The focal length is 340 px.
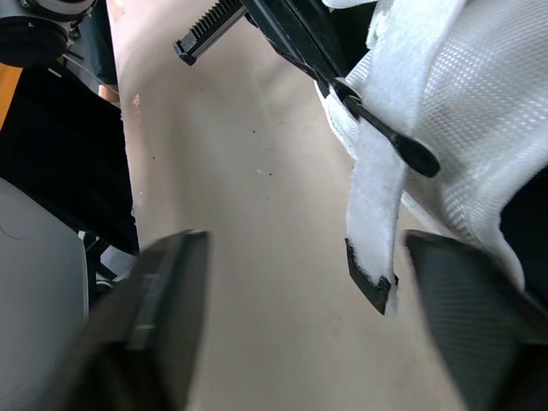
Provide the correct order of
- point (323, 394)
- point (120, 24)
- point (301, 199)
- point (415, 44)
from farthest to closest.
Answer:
point (120, 24), point (301, 199), point (323, 394), point (415, 44)

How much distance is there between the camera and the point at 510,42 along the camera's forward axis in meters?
0.072

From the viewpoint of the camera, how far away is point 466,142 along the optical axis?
0.075 m

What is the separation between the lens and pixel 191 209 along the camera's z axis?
0.200 meters

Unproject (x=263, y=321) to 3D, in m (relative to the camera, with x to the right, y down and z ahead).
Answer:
(-0.006, 0.050, 0.148)

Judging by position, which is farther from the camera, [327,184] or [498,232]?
[327,184]

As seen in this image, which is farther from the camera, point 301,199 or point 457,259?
point 301,199

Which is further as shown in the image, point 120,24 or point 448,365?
point 120,24

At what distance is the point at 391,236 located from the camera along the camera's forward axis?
7.9cm

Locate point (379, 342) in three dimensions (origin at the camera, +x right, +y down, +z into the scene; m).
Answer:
(0.037, 0.049, 0.121)

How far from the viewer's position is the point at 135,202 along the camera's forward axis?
0.766ft

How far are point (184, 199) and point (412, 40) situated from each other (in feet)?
0.535

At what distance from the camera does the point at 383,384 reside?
0.380ft

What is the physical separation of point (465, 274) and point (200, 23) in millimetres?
172

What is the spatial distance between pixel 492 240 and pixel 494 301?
15 mm

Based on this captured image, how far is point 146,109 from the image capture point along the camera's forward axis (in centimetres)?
26.8

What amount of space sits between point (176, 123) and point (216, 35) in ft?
0.255

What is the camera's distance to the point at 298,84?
7.38 inches

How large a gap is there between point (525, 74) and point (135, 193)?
0.228m

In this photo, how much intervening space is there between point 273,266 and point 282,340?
1.27 inches

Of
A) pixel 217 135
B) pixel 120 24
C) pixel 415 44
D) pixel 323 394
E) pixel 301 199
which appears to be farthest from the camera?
pixel 120 24

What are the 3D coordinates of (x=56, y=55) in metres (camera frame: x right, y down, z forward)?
(-0.189, -0.130, 0.281)

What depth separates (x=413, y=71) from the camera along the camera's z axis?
71mm
